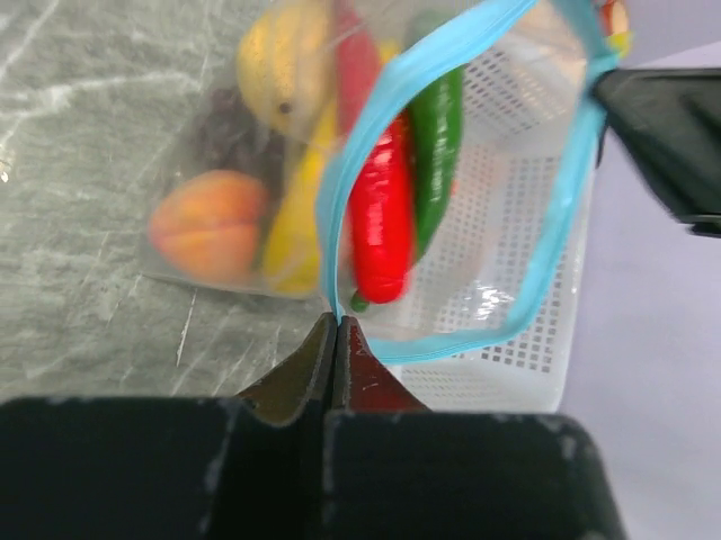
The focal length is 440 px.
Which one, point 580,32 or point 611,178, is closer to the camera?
point 580,32

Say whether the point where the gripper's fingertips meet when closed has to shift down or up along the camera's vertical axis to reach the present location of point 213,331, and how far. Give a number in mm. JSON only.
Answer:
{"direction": "down", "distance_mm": 27}

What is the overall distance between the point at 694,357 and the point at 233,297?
0.645 m

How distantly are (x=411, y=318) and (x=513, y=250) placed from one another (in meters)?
0.161

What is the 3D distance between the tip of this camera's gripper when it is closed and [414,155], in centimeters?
11.4

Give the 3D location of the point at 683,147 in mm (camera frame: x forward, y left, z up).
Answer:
(188, -140, 54)

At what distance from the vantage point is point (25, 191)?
0.261 m

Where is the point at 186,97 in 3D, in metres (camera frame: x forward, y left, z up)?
(0.316, 0.124, 0.127)

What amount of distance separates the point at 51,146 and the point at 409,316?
33.4cm

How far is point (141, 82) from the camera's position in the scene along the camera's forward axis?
296 millimetres

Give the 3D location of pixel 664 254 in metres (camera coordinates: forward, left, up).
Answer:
(0.673, -0.471, 0.028)

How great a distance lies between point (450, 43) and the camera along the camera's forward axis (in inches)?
6.12

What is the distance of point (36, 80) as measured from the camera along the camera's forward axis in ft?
0.857

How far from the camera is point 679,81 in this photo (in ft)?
0.613

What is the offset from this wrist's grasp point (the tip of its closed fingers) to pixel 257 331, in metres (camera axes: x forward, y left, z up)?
(0.212, 0.077, -0.030)

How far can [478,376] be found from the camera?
50.2 cm

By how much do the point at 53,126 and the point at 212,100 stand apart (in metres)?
0.102

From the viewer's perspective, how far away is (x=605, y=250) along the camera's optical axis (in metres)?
0.740

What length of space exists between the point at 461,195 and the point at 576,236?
134 millimetres

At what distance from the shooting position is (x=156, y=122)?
0.304 metres

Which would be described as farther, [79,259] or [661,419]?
[661,419]

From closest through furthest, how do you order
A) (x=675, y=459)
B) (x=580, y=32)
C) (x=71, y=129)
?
(x=580, y=32) → (x=71, y=129) → (x=675, y=459)

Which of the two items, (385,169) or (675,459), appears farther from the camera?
(675,459)

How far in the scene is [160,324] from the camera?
0.313 meters

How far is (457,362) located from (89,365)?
377 mm

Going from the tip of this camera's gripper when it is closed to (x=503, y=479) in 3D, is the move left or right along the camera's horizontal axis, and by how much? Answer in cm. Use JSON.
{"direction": "right", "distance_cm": 1.6}

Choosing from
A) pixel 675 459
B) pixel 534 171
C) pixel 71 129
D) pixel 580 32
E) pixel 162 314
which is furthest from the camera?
pixel 675 459
